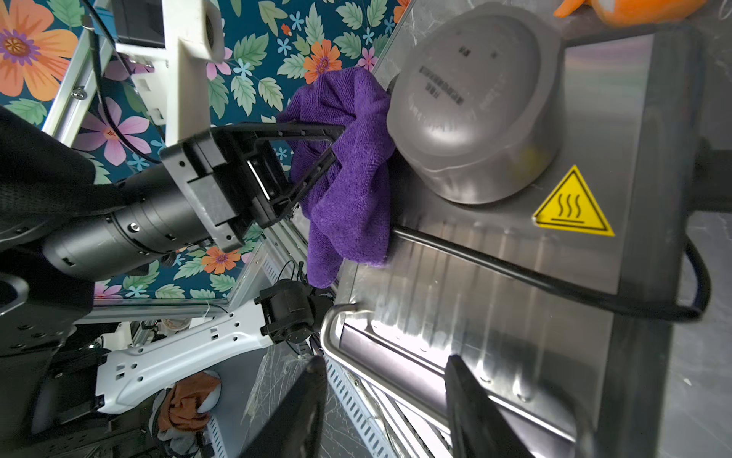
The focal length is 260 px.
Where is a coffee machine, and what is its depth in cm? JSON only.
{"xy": [495, 308], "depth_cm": 12.5}
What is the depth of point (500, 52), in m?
0.095
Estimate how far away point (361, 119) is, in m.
0.151
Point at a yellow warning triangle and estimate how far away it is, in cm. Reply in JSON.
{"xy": [572, 206], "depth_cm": 11.7}
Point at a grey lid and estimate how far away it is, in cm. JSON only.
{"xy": [471, 103], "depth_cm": 9.7}
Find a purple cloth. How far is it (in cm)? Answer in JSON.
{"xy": [352, 206], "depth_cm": 14.8}
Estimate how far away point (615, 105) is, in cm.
11.6
